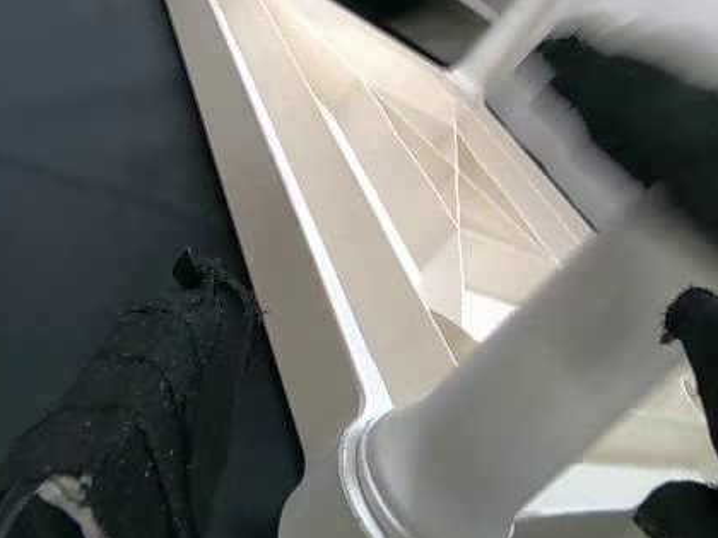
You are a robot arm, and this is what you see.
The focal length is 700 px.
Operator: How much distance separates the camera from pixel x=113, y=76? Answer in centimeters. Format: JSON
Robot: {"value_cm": 31.5}
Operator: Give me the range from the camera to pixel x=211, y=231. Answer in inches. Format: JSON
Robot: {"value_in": 10.5}
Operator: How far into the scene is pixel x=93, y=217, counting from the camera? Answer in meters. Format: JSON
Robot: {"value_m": 0.234}
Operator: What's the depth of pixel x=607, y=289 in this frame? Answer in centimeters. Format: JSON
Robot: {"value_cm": 14.8}
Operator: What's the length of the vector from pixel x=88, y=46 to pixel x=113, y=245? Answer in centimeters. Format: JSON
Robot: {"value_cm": 13.7}
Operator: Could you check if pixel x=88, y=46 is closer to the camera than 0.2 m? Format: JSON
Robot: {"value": false}
